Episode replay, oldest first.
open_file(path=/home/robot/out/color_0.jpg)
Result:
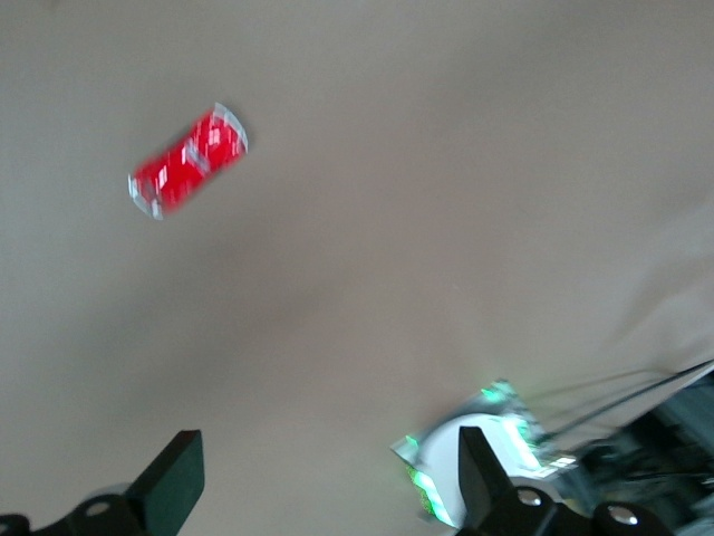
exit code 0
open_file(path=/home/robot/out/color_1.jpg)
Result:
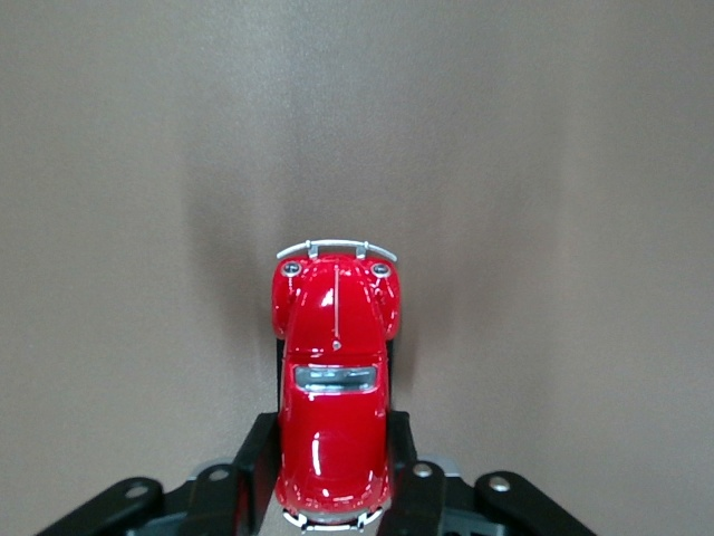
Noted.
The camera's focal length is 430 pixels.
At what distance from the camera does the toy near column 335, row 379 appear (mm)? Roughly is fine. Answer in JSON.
{"result_mm": 137}
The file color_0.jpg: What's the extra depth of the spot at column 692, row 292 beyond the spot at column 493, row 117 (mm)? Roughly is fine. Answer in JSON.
{"result_mm": 180}
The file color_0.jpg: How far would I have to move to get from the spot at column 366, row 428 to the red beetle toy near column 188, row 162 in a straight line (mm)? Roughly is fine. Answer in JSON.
{"result_mm": 420}
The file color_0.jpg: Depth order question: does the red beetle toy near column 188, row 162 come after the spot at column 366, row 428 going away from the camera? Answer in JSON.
{"result": false}
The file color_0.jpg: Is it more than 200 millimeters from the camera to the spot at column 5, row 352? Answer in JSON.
{"result": true}
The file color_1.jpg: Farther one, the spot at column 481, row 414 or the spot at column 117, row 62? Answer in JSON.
{"result": "spot at column 481, row 414"}
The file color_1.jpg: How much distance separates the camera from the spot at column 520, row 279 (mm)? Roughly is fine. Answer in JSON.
{"result_mm": 169}
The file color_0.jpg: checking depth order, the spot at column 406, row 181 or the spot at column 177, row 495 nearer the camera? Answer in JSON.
{"result": "spot at column 177, row 495"}
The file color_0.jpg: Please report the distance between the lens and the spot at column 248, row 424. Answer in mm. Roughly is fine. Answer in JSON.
{"result_mm": 562}
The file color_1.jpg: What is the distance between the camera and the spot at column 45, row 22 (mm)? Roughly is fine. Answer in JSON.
{"result_mm": 146}
